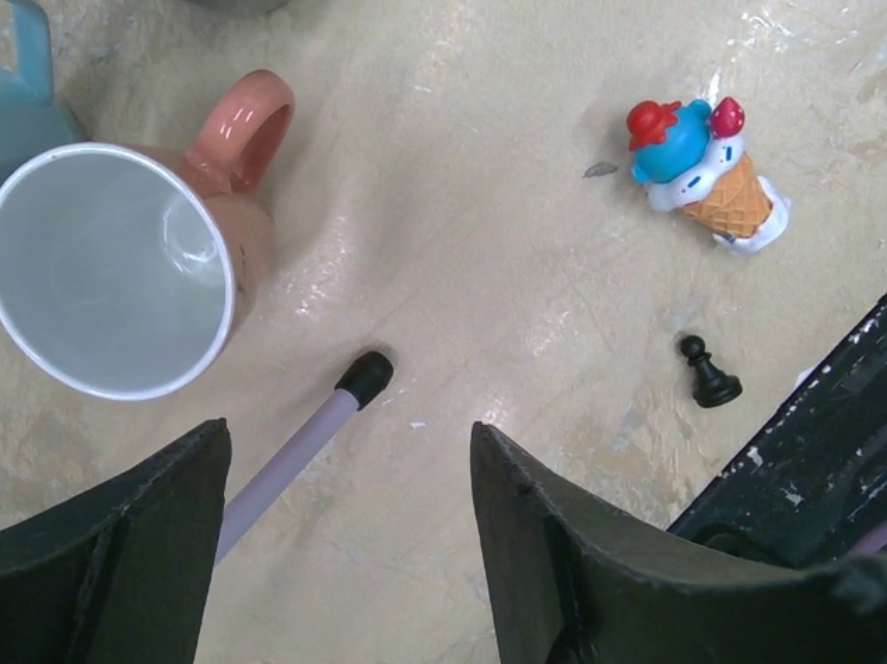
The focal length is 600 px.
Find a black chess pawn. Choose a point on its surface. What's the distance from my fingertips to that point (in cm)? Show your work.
Where the fingertips would meet: pixel (349, 435), depth ≈ 14.8 cm
Black chess pawn: pixel (710, 373), depth ≈ 27.1 cm
Ahead = object depth - fingertip depth = 27.1 - 14.8 = 12.3 cm
Right of the fingertips ≈ 15.7 cm
Down from the fingertips ≈ -0.7 cm
Straight-line distance = √(ahead² + right² + down²) = √(12.3² + 15.7² + (-0.7)²) = 20.0 cm
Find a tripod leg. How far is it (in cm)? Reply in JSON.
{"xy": [304, 443], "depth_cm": 25.6}
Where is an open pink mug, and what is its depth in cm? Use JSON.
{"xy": [114, 267], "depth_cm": 24.1}
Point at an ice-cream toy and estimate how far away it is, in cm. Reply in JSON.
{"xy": [701, 164], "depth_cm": 22.2}
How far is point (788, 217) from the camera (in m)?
0.259
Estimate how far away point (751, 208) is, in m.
0.234
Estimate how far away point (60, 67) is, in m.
0.264
